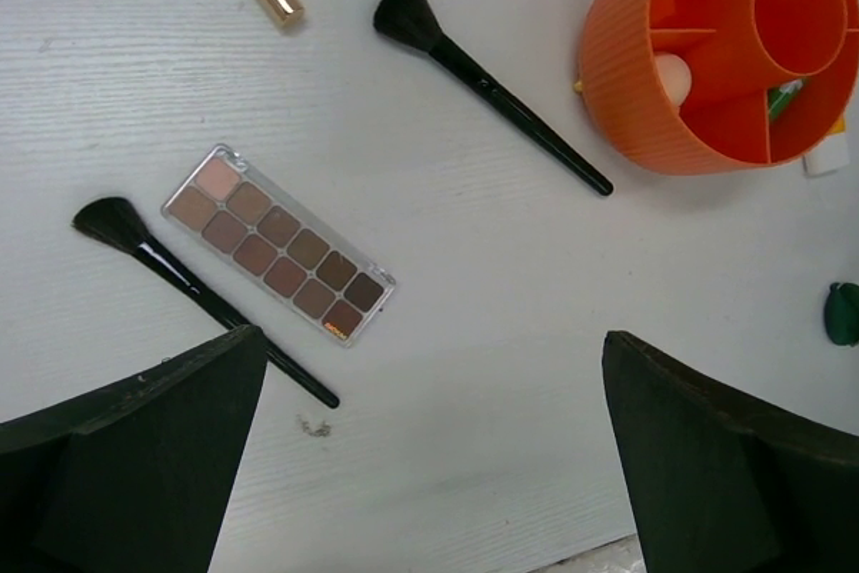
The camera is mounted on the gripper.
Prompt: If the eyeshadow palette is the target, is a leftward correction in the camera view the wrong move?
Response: no

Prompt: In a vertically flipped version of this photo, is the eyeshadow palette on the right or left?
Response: left

